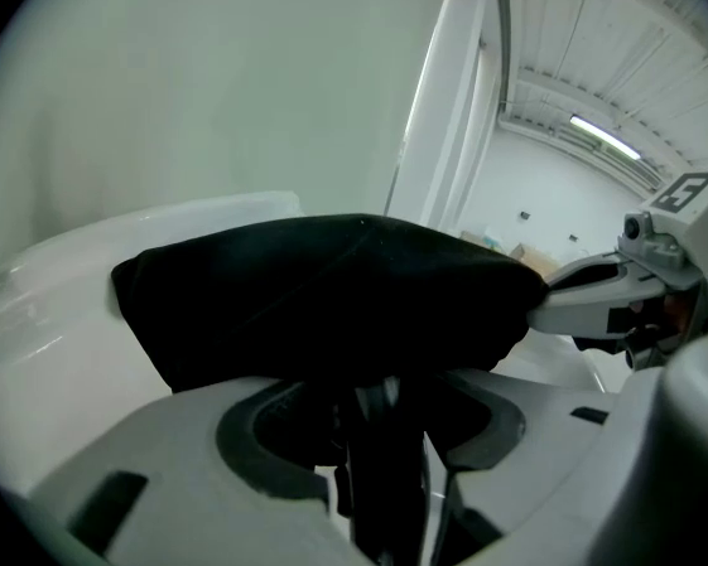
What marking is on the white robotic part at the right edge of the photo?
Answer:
It has a black square-cornered symbol that looks like part of a printed marker.
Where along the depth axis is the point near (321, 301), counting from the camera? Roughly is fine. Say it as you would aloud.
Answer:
nine centimetres
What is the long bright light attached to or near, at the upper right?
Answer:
The white ceiling
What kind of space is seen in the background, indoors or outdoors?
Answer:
Indoors, in a white-walled room
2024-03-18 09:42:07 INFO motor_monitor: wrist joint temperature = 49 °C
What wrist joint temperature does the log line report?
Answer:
The log reports a wrist joint temperature of 49 °C.
